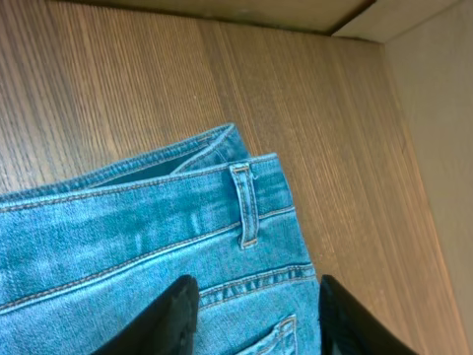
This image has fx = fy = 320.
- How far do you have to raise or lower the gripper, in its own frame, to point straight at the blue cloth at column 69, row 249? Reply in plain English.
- Move 3 centimetres down.
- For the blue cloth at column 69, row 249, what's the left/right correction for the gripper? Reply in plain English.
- Something like 10 centimetres left.
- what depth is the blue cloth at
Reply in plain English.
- About 17 centimetres from the camera.
